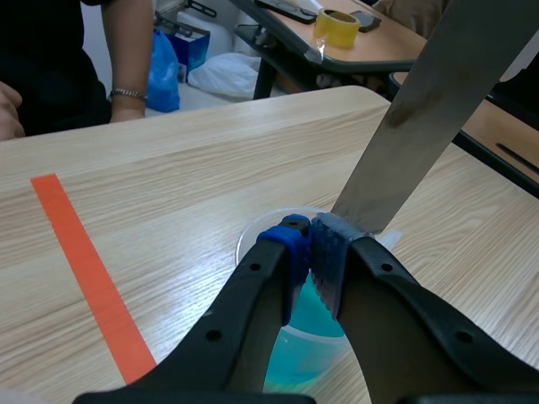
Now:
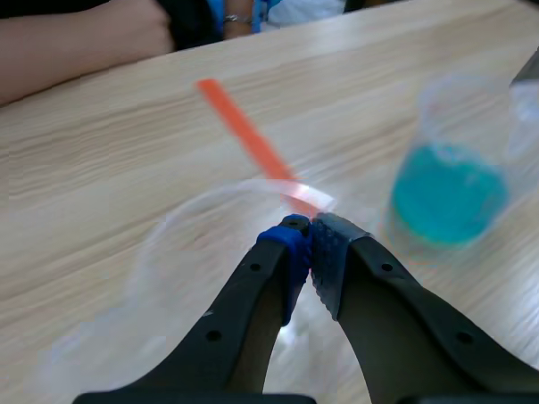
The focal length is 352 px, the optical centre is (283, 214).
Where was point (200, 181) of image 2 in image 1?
[0, 312]
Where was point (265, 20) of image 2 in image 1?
[185, 81]
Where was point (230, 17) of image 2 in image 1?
[120, 90]
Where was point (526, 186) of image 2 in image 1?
hidden
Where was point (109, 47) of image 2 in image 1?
out of view
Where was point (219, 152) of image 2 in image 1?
[39, 271]
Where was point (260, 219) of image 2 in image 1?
[67, 364]
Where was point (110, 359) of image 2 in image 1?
out of view
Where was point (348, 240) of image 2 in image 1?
on the gripper
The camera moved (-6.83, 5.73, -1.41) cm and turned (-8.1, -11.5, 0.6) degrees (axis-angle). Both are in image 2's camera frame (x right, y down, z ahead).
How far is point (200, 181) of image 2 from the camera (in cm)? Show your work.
In image 1: (0, 312)
Lens distortion: small
Without the rotation = (0, 312) rotated by (8.1, 11.5, -0.6) degrees = (107, 254)
Parallax in x = 107 − 200 = -93 px
Pixels from centre = 107 − 283 = -176 px
Depth = (focal length × move right − pixels from centre × move ahead) / parallax = (352 × (-6.83) − (-176) × (-1.41)) / (-93) = (-2404.16 − 248.16) / (-93) = -2652.32 / (-93) = 28.5 cm
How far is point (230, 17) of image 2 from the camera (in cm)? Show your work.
In image 1: (120, 90)
Lens distortion: small
Without the rotation = (120, 90) rotated by (8.1, 11.5, -0.6) degrees = (191, 43)
Parallax in x = 191 − 230 = -39 px
Pixels from centre = 191 − 283 = -92 px
Depth = (focal length × move right − pixels from centre × move ahead) / parallax = (352 × (-6.83) − (-92) × (-1.41)) / (-39) = (-2404.16 − 129.72) / (-39) = -2533.88 / (-39) = 65.0 cm
